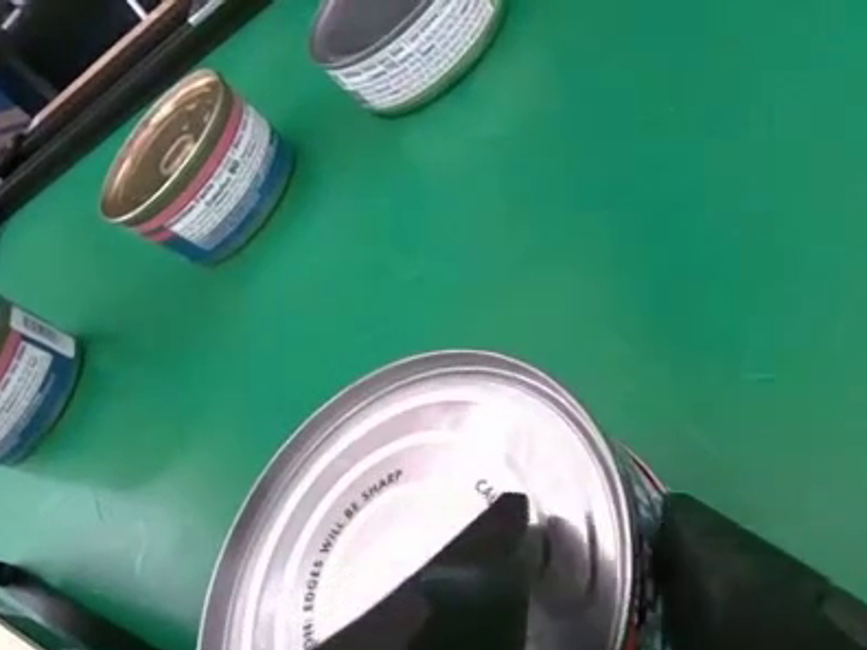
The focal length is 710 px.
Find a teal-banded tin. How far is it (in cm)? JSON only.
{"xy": [202, 167], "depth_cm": 30.3}
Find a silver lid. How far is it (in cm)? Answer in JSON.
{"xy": [454, 430], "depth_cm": 12.4}
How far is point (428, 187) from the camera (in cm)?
27.4
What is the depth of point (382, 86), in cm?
29.3
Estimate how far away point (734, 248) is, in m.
0.186
